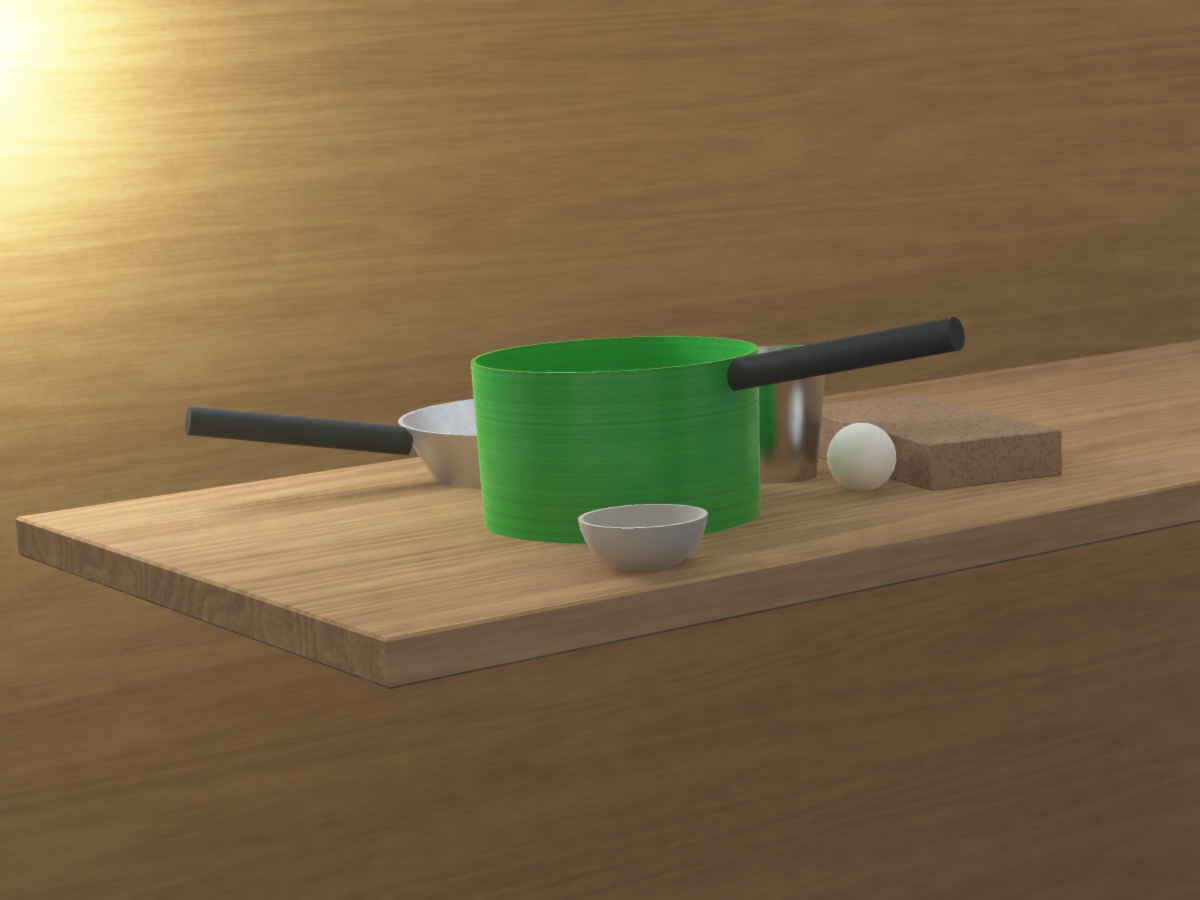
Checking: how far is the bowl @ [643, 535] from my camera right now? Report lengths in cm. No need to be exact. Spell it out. one hundred fifty-five centimetres
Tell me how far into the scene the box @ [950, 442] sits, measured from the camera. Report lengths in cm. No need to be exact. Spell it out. one hundred eighty-one centimetres
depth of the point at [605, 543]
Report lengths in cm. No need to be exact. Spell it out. one hundred fifty-six centimetres
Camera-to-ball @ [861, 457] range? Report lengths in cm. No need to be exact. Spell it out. one hundred seventy-nine centimetres
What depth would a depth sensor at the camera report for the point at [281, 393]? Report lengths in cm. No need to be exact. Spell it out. two hundred twenty-three centimetres
